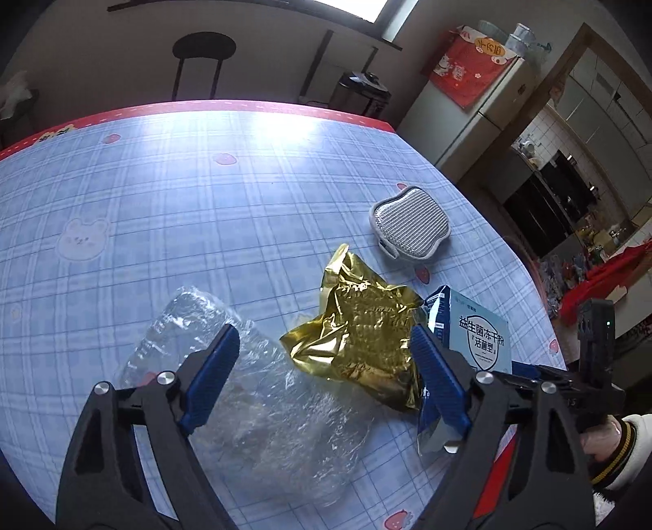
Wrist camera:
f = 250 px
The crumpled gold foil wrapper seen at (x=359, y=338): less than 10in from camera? yep
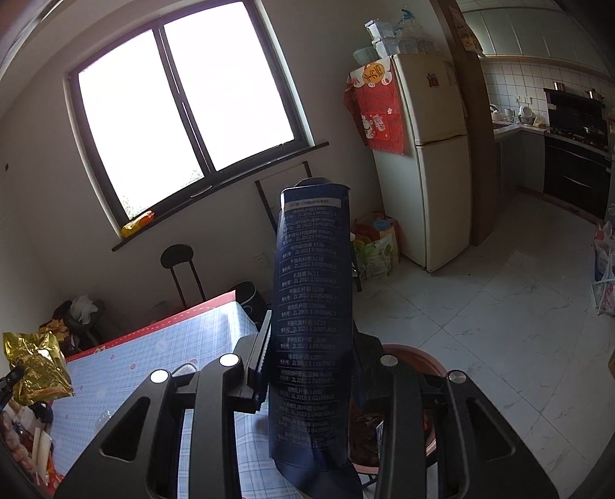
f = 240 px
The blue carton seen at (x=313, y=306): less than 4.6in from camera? yep
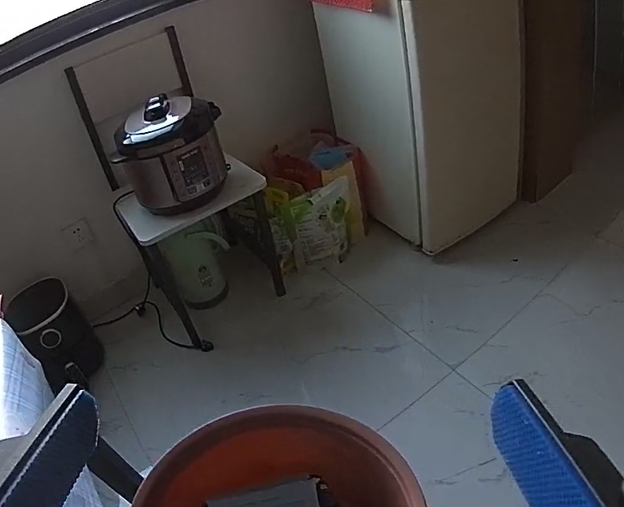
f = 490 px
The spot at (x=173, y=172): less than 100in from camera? yep
